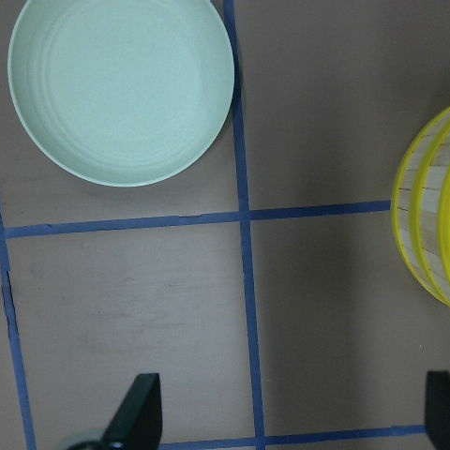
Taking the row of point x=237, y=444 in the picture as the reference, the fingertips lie above it.
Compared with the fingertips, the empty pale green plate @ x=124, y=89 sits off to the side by 5.4 inches left.
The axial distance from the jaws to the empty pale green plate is 10.4 inches.
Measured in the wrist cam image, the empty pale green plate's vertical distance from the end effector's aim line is 6.3 inches up.
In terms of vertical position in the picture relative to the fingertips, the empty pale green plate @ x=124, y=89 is further up.
